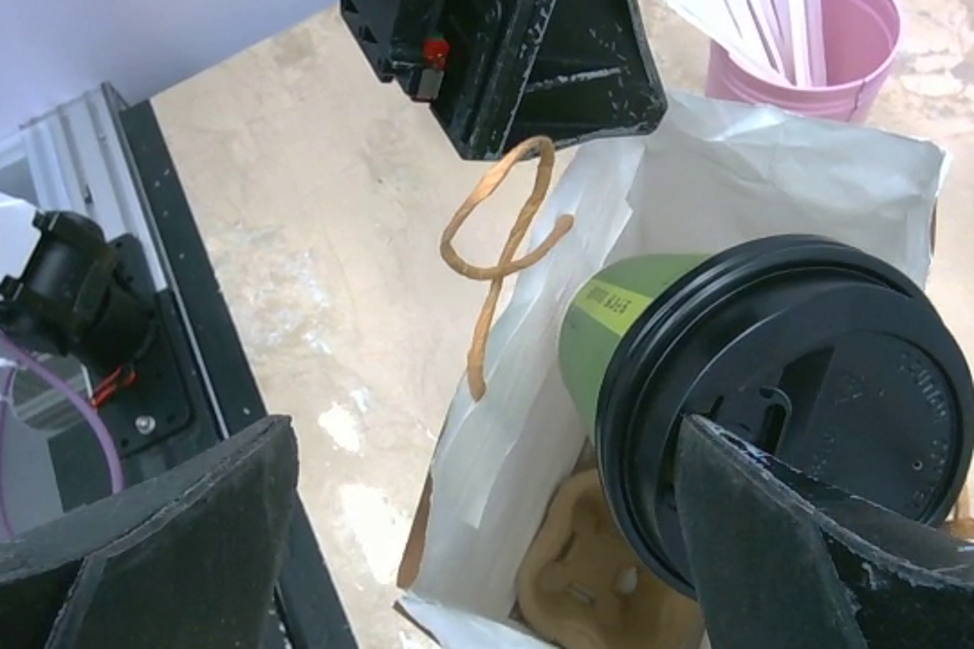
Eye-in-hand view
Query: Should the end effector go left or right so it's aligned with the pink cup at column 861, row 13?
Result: right
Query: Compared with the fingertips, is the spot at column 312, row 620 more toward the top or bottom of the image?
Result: bottom
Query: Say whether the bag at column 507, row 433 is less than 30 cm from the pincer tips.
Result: yes
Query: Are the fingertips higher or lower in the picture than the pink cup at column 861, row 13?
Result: lower
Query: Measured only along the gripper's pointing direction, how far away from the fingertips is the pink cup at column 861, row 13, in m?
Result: about 0.357 m
